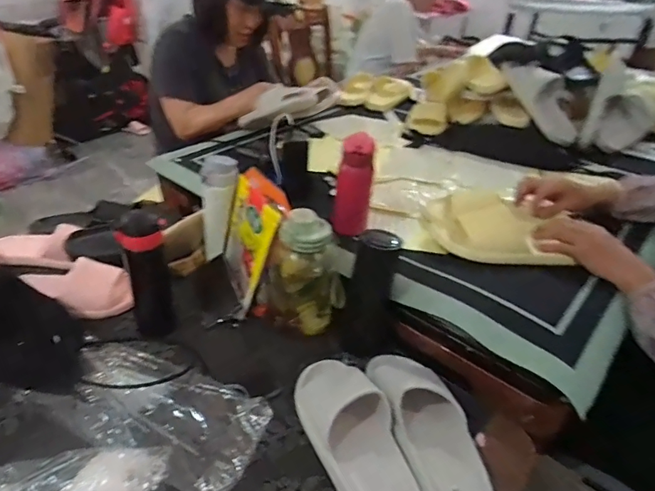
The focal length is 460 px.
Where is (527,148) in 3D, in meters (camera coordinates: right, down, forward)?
(0.507, -0.250, 1.243)

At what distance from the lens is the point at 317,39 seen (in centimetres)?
245.3

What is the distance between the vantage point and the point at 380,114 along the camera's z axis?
1490 mm

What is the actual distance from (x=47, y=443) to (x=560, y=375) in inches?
26.35

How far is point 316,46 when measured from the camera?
8.057 ft

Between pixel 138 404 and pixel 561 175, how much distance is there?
1.013m

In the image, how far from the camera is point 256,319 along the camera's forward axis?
80.3cm

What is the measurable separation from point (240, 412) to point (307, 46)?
2.020 m

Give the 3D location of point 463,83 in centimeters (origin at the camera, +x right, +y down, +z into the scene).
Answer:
(37.3, -45.2, 132.8)

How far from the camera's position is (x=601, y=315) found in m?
0.730

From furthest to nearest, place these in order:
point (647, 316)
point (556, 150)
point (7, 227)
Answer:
point (7, 227)
point (556, 150)
point (647, 316)

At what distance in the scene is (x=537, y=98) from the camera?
1.248 meters

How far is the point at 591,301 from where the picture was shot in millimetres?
741

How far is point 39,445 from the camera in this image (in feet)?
1.853

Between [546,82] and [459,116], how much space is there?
9.23 inches

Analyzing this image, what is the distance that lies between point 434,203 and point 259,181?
0.348m

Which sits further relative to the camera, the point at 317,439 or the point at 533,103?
the point at 533,103

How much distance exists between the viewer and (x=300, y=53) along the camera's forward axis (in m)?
2.229

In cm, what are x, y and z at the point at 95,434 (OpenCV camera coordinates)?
(-30.8, 25.0, 58.4)

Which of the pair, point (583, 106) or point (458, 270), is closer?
point (458, 270)

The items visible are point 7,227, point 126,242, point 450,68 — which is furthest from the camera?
point 7,227

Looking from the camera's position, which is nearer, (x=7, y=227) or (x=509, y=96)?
(x=509, y=96)

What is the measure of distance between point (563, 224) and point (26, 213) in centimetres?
222.8
